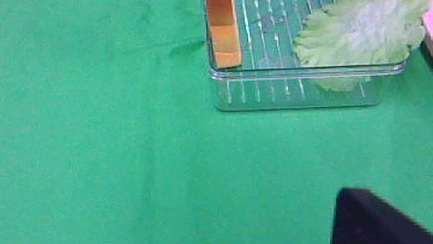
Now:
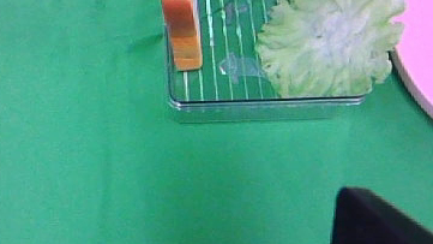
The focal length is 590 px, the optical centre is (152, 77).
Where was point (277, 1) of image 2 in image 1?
[311, 12]
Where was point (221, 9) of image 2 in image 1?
[258, 20]
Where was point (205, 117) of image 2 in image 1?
[246, 102]
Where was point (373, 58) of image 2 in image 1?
[407, 29]
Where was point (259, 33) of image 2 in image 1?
[296, 37]
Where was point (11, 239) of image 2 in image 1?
[55, 215]
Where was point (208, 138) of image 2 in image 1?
[250, 126]
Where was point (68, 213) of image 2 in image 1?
[112, 192]
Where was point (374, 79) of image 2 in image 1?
[410, 46]
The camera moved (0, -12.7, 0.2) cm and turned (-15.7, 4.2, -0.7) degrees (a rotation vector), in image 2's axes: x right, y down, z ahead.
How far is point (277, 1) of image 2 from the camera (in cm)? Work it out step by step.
Match in image 1: (311, 12)
Lens distortion: small
Without the rotation = (311, 12) rotated by (15.7, -4.2, 0.7) degrees = (277, -157)
Disparity in y = -157 - 1 = -158 px
Pixels from centre = -157 - 77 = -234 px
Depth = (focal length · move down - pixels from centre · move ahead) / disparity = (590 · (-12.7) - (-234) · 0.2) / (-158) = (-7493 - (-46.8)) / (-158) = -7446.2 / (-158) = 47.1 cm
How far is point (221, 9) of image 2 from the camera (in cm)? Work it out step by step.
Match in image 1: (258, 20)
Lens distortion: small
Without the rotation = (258, 20) rotated by (15.7, -4.2, 0.7) degrees = (221, -149)
Disparity in y = -149 - 9 = -158 px
Pixels from centre = -149 - 77 = -226 px
Depth = (focal length · move down - pixels from centre · move ahead) / disparity = (590 · (-12.7) - (-226) · 0.2) / (-158) = (-7493 - (-45.2)) / (-158) = -7447.8 / (-158) = 47.1 cm
